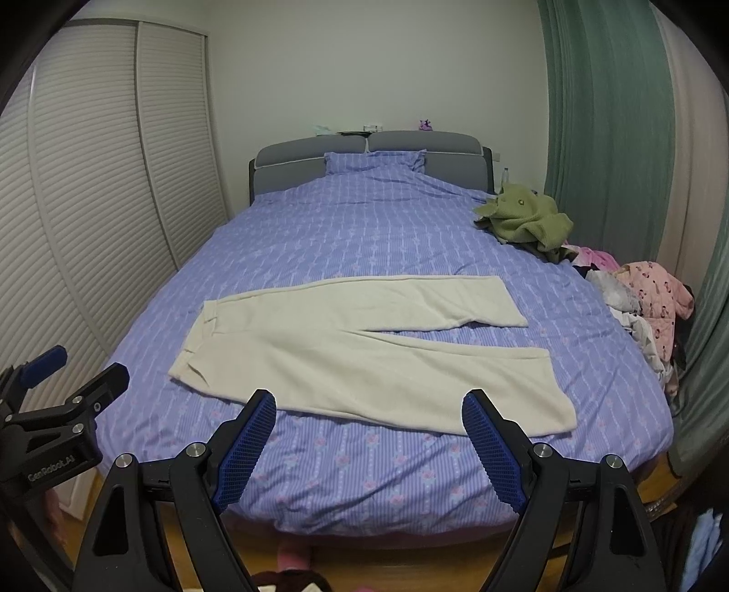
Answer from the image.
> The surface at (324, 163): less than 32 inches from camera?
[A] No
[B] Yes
[A] No
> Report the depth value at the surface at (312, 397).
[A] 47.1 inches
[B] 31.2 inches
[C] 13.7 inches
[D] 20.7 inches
[D] 20.7 inches
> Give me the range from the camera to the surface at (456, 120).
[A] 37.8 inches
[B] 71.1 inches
[B] 71.1 inches
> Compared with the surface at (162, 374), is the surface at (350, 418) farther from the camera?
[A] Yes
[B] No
[B] No
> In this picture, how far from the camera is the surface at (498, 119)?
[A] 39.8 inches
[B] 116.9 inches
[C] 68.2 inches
[C] 68.2 inches
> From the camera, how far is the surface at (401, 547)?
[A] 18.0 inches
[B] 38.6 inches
[A] 18.0 inches
